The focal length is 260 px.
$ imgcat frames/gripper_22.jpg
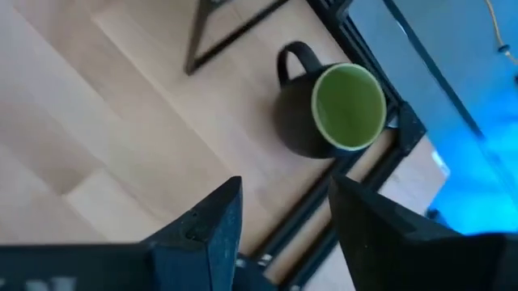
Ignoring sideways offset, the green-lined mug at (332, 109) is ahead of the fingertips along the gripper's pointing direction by 0.20 metres.
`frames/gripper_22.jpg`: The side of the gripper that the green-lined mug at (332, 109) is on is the right.
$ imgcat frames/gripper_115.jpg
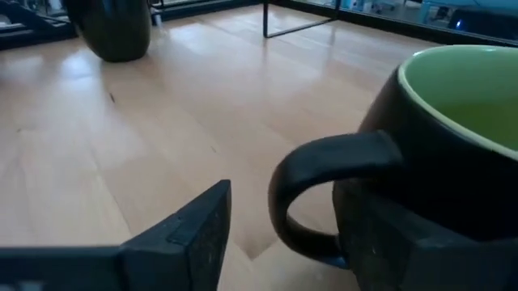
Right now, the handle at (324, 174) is 0.04 metres from the gripper tips.
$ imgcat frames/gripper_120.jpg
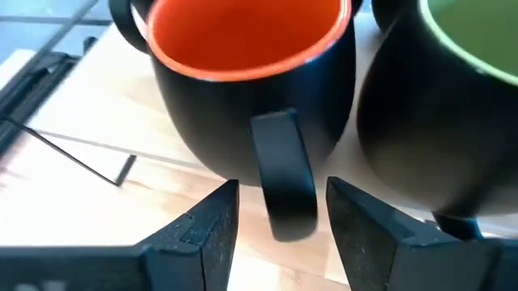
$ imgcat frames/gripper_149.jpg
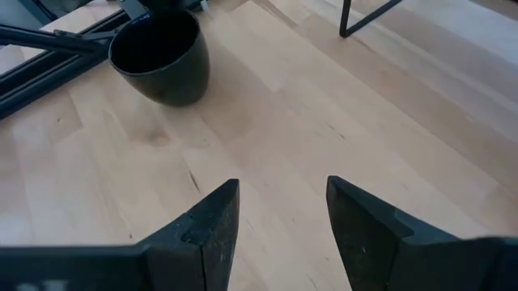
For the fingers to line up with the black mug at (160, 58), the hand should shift 0.14 metres to the left.
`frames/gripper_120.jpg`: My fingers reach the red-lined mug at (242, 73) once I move 0.02 metres to the left, 0.05 metres up and 0.00 metres forward.
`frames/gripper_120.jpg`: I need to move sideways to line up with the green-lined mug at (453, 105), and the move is 0.06 metres to the right.
